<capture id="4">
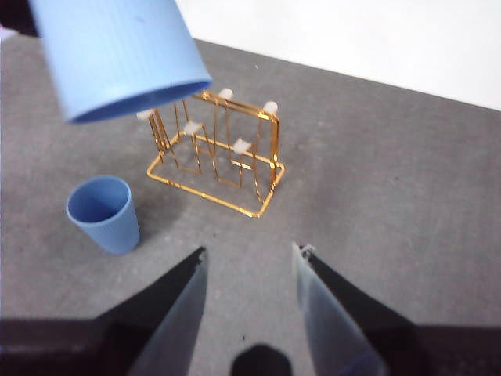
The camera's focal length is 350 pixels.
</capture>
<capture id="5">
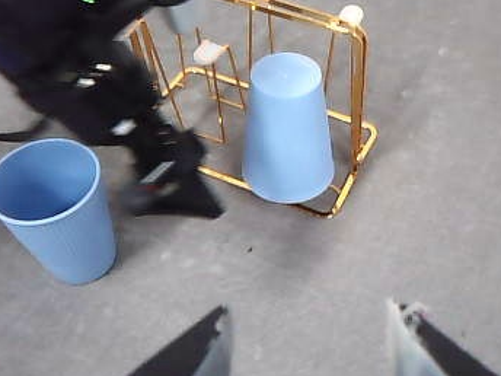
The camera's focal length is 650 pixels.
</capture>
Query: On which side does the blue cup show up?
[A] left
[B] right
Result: A
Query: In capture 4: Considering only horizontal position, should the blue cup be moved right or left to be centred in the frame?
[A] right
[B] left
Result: A
